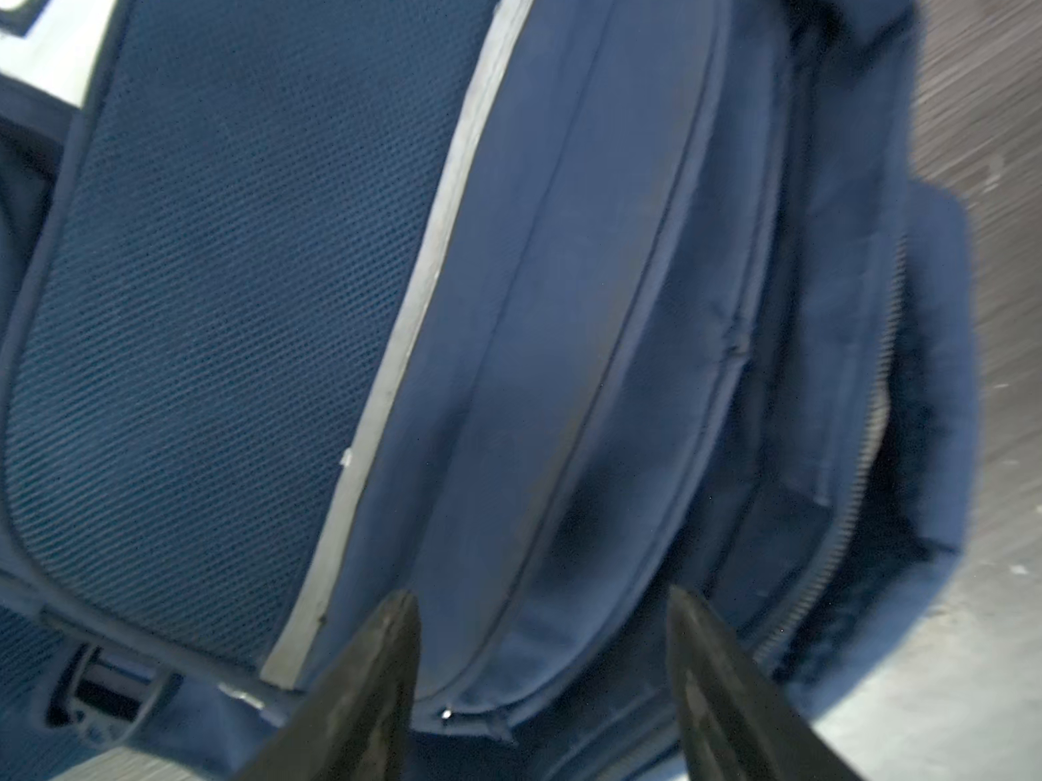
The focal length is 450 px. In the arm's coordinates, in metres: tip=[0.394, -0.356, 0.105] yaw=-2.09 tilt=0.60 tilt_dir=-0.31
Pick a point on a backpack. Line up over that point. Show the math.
Backpack: pixel (467, 293)
Going straight down, the gripper lands at: (537, 607)
Error right in the picture ≈ -0.016 m
Error up in the picture ≈ 0.068 m
Picture right, in the arm's axes = (cos(yaw), sin(yaw)) = (cos(-2.09), sin(-2.09)) = (-0.496, -0.868)
Picture up, in the arm's axes = (-sin(yaw), cos(yaw)) = (0.868, -0.496)
Move = error right × picture right + error up × picture up = -0.016 × (-0.496, -0.868) + 0.068 × (0.868, -0.496) = (0.067, -0.020) m
New position = tip + move = (0.394, -0.356) + (0.067, -0.020) = (0.461, -0.376) m
Distance to move = √(0.067² + (-0.020)²) = 0.070 m
Already lined up (within 0.02 m)? 0.070 ≥ 0.02, so no
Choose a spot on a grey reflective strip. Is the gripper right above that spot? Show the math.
Grey reflective strip: pixel (440, 218)
Going straight down, the gripper lands at: (537, 607)
Error right in the picture ≈ -0.022 m
Error up in the picture ≈ 0.085 m
Picture right, in the arm's axes = (cos(yaw), sin(yaw)) = (cos(-2.09), sin(-2.09)) = (-0.496, -0.868)
Picture up, in the arm's axes = (-sin(yaw), cos(yaw)) = (0.868, -0.496)
Move = error right × picture right + error up × picture up = -0.022 × (-0.496, -0.868) + 0.085 × (0.868, -0.496) = (0.085, -0.023) m
New position = tip + move = (0.394, -0.356) + (0.085, -0.023) = (0.479, -0.379) m
Distance to move = √(0.085² + (-0.023)²) = 0.088 m
Lined up (within 0.02 m)? 0.088 ≥ 0.02, so no
